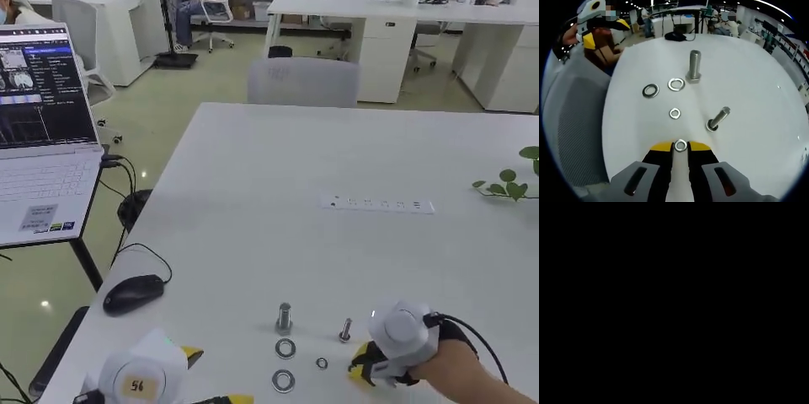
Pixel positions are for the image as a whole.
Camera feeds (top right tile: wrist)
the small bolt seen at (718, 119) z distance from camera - 98 millimeters
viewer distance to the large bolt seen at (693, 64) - 150 millimeters
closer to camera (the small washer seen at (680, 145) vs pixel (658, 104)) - the small washer seen at (680, 145)
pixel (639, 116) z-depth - 149 millimeters
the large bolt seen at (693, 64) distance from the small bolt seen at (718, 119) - 105 millimeters
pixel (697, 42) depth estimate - 319 millimeters
